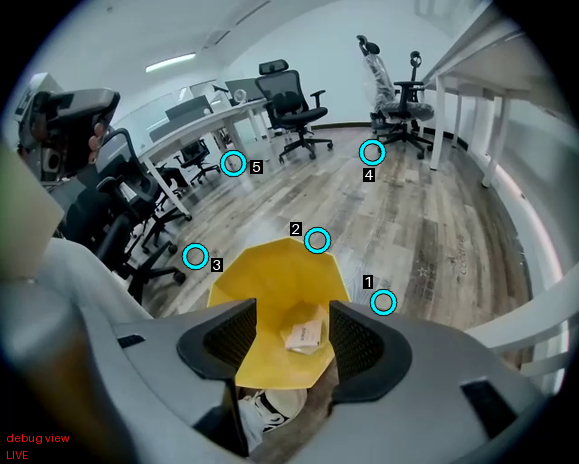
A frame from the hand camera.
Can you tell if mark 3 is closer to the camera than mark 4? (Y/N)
Y.
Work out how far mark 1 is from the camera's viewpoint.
351 millimeters.
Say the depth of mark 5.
2258 millimeters.
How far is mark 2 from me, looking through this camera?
585 millimeters.
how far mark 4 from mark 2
1168 millimeters.
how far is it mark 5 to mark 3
2131 millimeters.
